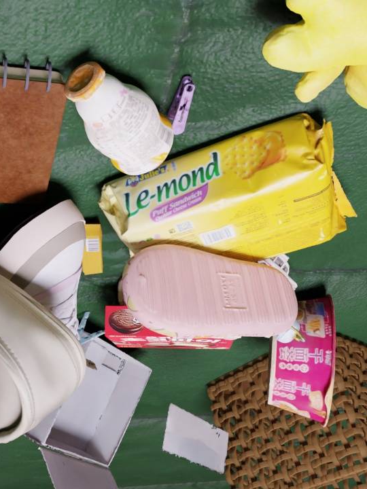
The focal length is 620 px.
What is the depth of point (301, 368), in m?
0.814
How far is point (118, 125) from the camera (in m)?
0.494
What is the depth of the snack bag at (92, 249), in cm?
71.3
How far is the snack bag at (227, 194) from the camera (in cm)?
64.3
